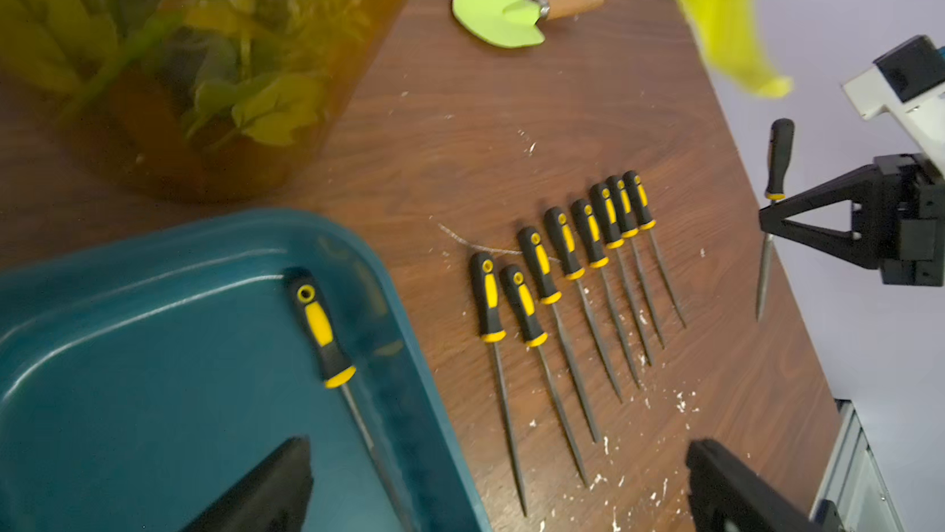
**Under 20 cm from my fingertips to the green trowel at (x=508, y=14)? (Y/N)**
N.

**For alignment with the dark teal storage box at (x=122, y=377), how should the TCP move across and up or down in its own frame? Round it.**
Left by 17 cm, then down by 5 cm.

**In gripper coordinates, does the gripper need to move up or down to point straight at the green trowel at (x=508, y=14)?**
Up.

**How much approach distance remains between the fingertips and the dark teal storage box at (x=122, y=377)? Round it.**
7 cm.

